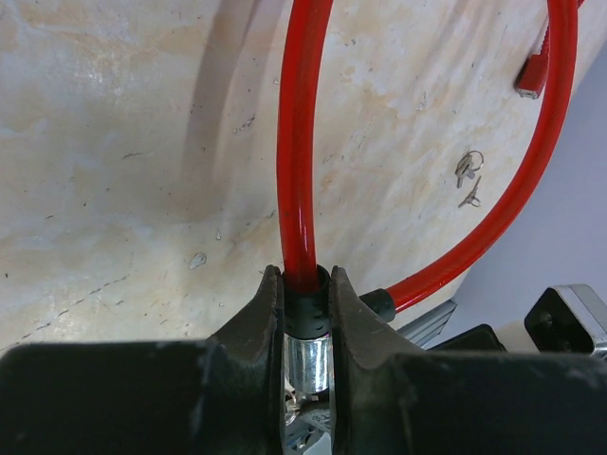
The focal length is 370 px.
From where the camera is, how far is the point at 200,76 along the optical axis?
125 mm

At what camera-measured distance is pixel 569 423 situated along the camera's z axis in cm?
2.9

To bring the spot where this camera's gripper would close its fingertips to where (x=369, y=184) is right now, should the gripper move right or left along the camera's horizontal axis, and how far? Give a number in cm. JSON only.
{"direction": "right", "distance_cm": 3.9}

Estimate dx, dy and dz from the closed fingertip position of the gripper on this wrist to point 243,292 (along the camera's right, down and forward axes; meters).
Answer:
(-0.037, 0.017, 0.057)

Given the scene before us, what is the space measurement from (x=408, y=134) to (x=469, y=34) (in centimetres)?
7.5

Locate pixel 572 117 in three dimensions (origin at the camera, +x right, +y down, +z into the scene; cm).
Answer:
(41.9, -17.6, 58.1)

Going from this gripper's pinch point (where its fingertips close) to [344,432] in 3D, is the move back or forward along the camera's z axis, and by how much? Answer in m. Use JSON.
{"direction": "back", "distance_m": 0.076}

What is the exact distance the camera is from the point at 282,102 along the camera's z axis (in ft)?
0.382

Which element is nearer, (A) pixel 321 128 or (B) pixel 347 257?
(A) pixel 321 128

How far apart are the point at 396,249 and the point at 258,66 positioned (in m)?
0.244

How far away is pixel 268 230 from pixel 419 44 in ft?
0.437

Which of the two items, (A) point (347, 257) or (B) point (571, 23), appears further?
(A) point (347, 257)

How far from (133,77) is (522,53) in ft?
1.103

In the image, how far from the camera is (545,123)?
7.09 inches

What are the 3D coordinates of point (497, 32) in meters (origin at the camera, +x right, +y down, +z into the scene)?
(0.137, -0.142, 0.266)

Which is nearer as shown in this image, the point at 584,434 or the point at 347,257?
the point at 584,434

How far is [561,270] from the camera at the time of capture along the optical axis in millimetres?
608

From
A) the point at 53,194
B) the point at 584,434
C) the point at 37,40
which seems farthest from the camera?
the point at 53,194

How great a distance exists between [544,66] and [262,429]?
0.384 meters

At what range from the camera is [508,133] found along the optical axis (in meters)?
0.410

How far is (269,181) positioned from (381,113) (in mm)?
84

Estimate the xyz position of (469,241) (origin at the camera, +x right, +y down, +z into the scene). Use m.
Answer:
(0.082, 0.007, 0.190)

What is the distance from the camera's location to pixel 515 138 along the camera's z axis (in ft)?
1.454

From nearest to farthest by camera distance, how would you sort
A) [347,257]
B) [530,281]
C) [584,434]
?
[584,434] < [347,257] < [530,281]

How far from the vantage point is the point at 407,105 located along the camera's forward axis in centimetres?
22.9

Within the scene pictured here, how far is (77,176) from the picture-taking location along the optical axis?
113mm

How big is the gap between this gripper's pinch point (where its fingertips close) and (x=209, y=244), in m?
0.051
